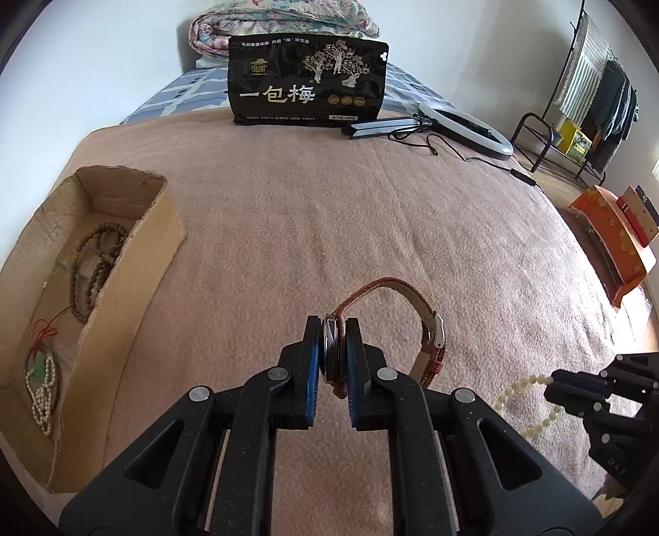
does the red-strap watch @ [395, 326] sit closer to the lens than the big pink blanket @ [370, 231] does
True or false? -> true
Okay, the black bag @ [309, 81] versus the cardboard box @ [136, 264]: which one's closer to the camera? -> The cardboard box, it seems.
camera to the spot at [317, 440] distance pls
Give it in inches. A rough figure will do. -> The depth is 5 in.
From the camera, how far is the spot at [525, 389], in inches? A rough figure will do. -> Its depth is about 6 in.
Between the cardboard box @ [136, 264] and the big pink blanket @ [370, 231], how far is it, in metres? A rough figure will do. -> roughly 0.20 m
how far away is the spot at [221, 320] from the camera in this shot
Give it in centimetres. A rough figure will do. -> That's 17 cm.
